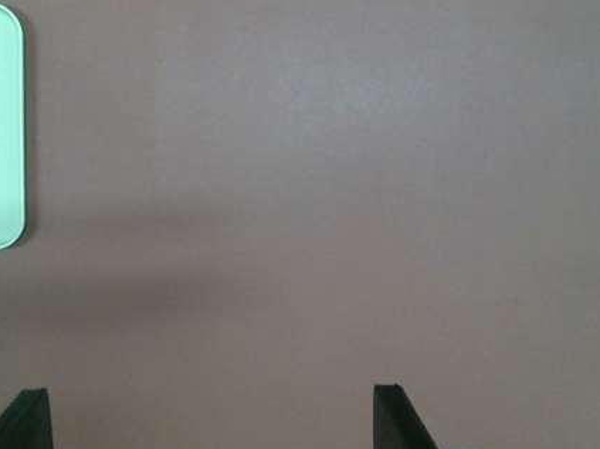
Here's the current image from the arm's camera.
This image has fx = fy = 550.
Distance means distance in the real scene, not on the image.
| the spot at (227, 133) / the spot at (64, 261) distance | 9 inches |
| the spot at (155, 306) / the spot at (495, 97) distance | 17 inches |
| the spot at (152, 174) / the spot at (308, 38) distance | 9 inches |
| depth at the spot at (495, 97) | 24 inches |
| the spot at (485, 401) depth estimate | 26 inches |
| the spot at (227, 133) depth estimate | 23 inches |
